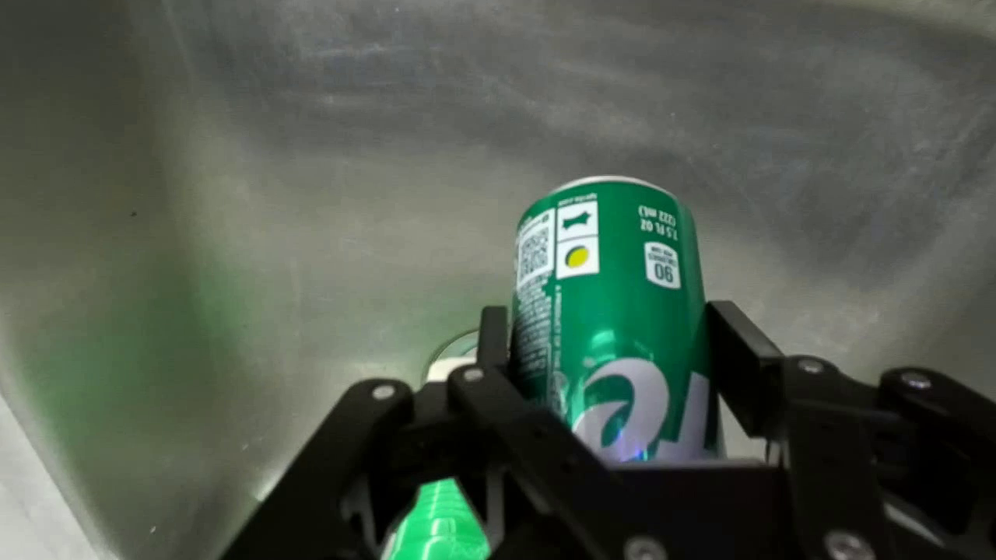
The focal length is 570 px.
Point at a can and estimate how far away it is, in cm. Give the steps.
Location: (610, 285)
Endpoints: (512, 326), (704, 314)
Size in the image = √((704 − 512)² + (326 − 314)²) = 192 px
Real size ≈ 5.0 cm
Depth = focal length × real size ÷ size in the image = 570 × 5.0 ÷ 192 = 14.8 cm
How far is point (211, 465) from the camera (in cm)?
33.8
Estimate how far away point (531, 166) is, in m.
0.26
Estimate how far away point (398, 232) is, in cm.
28.3
